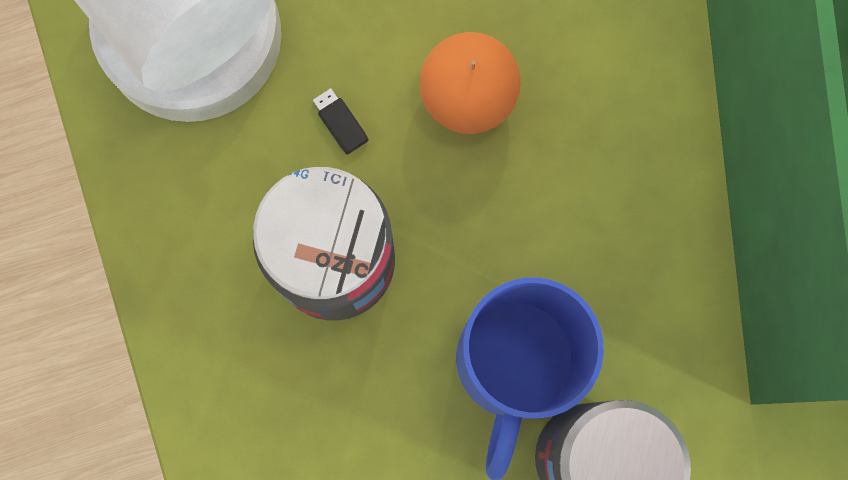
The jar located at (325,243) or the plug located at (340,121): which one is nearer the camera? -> the jar
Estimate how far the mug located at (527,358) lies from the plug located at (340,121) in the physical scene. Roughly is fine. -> 0.19 metres
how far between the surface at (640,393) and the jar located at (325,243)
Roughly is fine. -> 0.23 metres
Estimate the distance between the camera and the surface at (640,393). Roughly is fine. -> 0.65 metres
